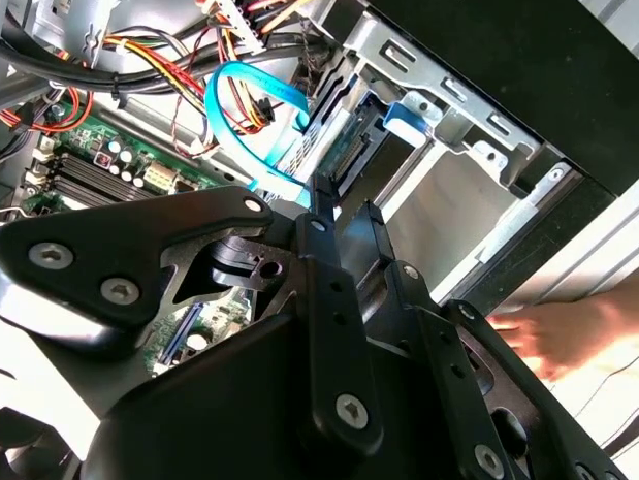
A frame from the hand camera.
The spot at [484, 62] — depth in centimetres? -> 13
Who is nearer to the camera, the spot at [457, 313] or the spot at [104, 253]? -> spot at [104, 253]
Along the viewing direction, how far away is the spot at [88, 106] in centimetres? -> 26
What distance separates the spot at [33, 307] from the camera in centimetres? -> 6
